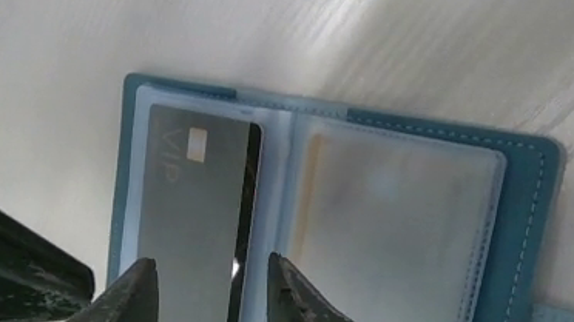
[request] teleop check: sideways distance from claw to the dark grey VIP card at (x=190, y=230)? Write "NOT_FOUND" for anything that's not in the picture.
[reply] My estimate is 1.0 centimetres to the left.
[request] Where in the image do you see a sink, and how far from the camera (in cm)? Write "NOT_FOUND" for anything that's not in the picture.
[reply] NOT_FOUND
